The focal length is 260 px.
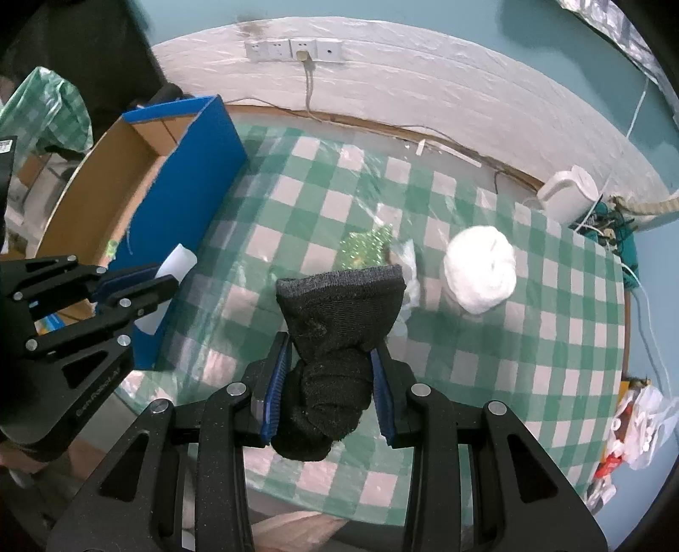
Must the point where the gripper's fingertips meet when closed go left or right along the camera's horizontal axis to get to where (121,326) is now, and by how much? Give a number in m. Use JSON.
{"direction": "left", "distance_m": 0.105}

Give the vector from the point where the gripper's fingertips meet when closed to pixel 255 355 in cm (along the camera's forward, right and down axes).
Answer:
(10.8, -7.1, 4.0)

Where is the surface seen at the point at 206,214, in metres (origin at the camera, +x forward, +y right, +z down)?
(0.281, -0.144, -0.072)

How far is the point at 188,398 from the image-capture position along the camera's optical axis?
0.216m

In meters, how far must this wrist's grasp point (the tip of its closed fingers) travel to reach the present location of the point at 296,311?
0.042

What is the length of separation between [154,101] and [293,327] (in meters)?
1.158

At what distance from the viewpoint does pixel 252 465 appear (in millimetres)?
195

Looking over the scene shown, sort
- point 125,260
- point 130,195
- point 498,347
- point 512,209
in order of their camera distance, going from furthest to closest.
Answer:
1. point 130,195
2. point 512,209
3. point 498,347
4. point 125,260

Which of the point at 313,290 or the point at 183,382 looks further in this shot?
the point at 183,382

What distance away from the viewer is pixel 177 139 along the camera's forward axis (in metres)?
0.310

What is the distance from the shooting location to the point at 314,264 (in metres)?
0.268

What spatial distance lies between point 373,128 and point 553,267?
0.744m

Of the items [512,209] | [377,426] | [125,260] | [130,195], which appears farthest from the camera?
[130,195]

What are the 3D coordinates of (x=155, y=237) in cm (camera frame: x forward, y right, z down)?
(20.8, -16.3, -3.5)

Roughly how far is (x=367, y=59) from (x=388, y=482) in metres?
0.891

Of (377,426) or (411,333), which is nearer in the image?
(377,426)

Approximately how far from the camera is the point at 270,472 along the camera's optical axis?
0.192 m

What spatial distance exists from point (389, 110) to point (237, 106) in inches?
24.34

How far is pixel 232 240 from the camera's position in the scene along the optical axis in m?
0.270

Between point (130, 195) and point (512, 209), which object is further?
point (130, 195)

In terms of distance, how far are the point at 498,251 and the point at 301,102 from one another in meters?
0.864

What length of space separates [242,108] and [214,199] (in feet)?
2.819

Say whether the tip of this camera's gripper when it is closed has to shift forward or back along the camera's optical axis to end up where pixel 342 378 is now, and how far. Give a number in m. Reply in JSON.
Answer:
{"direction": "back", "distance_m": 0.037}

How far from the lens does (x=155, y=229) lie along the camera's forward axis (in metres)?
0.204

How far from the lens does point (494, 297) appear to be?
195 millimetres

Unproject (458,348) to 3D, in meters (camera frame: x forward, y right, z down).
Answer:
(0.242, 0.136, 0.076)

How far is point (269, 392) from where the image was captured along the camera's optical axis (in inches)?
2.99
